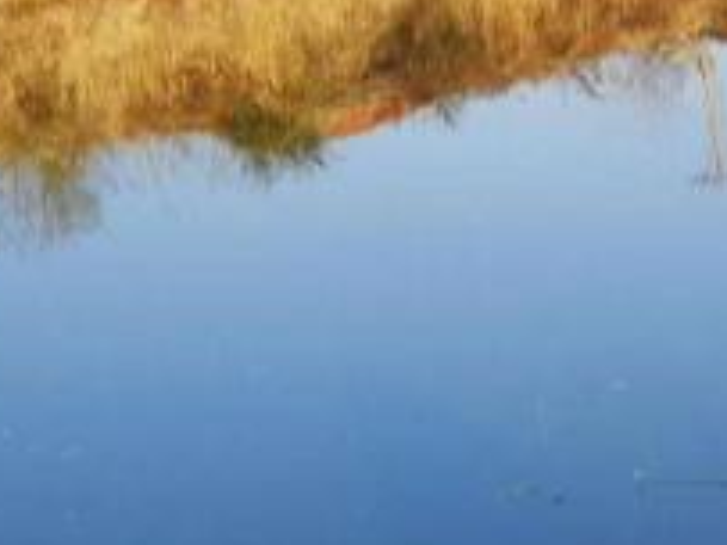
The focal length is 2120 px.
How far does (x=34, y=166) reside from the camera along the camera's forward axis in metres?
9.50

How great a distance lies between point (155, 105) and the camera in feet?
35.6

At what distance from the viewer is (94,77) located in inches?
460

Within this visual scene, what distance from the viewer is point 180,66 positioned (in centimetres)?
1198

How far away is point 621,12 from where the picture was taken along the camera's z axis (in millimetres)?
13783

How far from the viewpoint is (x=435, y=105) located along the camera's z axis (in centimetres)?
1070

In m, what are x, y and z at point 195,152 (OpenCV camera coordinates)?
(-0.74, -0.54, 9.78)

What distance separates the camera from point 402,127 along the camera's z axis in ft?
33.4

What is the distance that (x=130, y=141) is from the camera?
10029 mm

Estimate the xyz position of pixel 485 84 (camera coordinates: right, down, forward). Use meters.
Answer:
(0.64, -1.00, 11.28)

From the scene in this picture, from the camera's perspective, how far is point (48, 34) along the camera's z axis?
13307 millimetres
